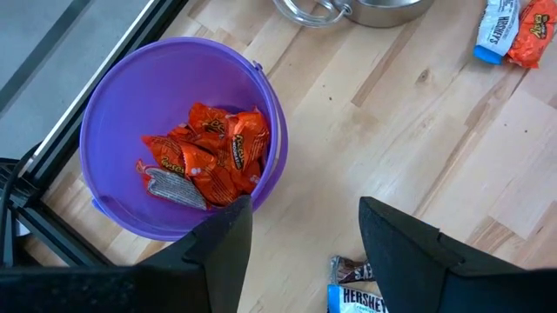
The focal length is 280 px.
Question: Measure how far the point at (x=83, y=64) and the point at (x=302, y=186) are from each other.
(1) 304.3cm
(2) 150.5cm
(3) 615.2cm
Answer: 2

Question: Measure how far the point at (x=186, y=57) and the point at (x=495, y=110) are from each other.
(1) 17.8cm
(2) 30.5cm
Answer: 2

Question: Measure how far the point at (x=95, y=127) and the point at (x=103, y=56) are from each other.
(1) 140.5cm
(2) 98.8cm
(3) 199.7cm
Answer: 1

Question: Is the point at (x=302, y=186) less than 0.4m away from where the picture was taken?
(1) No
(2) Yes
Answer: 2

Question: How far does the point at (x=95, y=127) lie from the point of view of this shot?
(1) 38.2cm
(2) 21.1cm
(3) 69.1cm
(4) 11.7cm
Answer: 2

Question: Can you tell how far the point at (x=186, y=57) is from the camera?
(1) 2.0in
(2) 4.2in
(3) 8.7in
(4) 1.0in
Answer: 3

